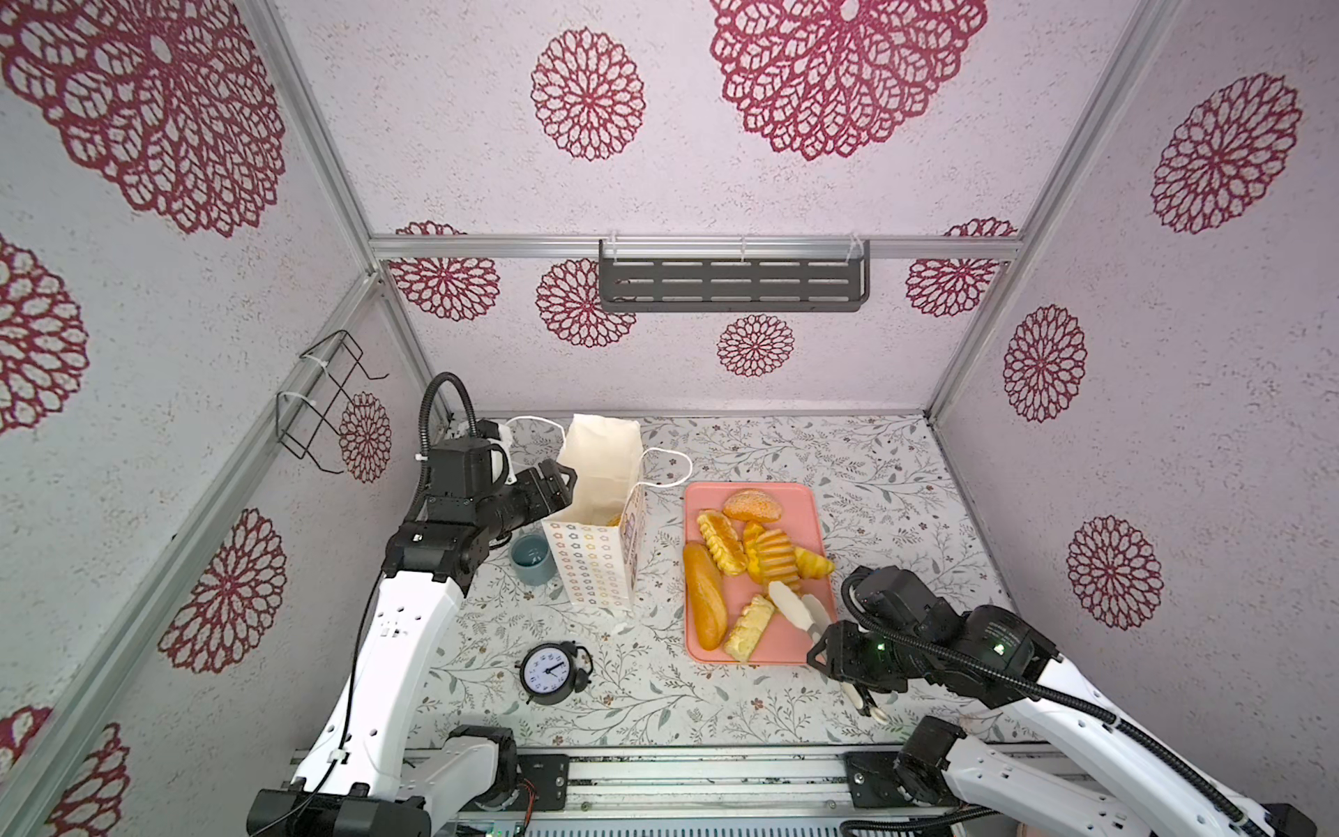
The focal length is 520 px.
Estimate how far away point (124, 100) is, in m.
0.54
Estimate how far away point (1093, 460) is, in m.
0.83
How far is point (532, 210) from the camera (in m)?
0.91
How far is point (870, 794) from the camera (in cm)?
74.7
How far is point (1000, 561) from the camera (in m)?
1.03
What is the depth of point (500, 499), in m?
0.63
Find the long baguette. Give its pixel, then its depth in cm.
(708, 587), 89.8 cm
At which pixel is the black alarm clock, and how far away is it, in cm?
(552, 673), 83.2 cm
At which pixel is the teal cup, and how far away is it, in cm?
(531, 557), 96.8 cm
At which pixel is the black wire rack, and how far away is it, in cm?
(305, 403), 75.7 cm
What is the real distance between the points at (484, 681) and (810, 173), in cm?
100.1
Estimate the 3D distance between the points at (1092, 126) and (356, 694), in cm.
119.6
